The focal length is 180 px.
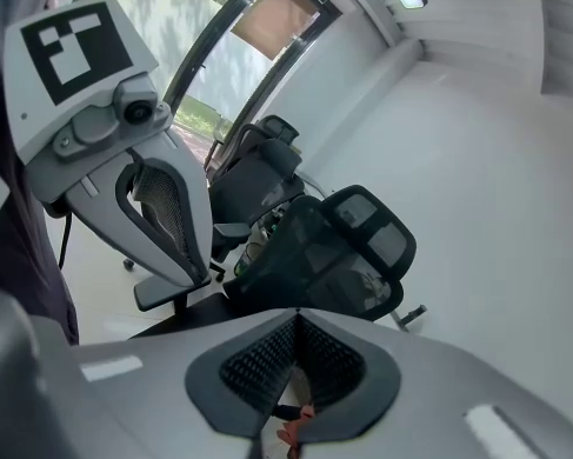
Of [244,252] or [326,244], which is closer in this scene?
[326,244]

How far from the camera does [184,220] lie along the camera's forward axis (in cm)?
11.8

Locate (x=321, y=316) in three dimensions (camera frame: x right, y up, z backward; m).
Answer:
(0.021, -0.053, -0.101)

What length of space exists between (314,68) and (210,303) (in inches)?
87.08

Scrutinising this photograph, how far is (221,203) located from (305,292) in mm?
854

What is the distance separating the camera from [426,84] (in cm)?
113.6

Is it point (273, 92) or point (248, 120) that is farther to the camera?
point (248, 120)

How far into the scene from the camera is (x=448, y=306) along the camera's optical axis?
0.78 metres

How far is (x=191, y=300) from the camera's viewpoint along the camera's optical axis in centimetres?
108.1

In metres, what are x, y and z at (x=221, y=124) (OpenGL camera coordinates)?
(-0.799, 1.257, -1.894)

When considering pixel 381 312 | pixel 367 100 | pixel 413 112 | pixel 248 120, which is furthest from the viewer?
pixel 248 120

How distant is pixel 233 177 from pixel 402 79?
2102mm

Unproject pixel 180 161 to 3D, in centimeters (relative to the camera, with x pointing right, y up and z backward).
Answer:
(-7.8, 4.9, -11.6)

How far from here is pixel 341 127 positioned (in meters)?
1.69

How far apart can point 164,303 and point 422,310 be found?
1225 mm

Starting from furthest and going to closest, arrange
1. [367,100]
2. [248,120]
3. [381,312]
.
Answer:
1. [248,120]
2. [367,100]
3. [381,312]

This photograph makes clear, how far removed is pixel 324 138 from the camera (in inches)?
70.37

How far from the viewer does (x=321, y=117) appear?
5.736 ft

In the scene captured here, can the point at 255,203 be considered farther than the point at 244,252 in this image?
No

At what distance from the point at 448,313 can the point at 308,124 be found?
210.0 cm

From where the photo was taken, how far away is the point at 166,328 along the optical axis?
1.655ft

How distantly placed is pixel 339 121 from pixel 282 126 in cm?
87.5

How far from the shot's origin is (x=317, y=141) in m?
1.83
